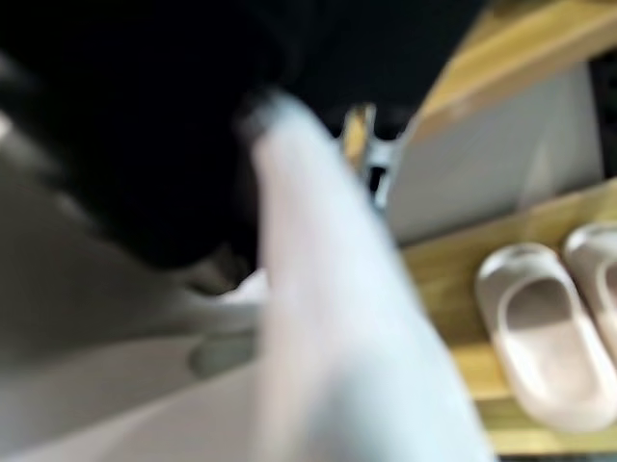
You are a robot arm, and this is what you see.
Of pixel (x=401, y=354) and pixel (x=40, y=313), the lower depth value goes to pixel (x=401, y=354).
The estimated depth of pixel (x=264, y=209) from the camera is 6 cm.
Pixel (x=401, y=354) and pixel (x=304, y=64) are 6 cm apart.
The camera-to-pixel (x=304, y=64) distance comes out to 6 cm.
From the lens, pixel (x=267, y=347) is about 7 cm away.
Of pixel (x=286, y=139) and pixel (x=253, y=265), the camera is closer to pixel (x=286, y=139).
